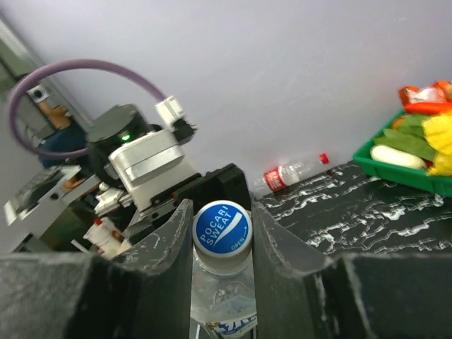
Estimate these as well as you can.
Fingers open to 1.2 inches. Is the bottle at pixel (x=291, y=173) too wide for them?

Yes

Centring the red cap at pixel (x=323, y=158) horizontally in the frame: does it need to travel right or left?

Left

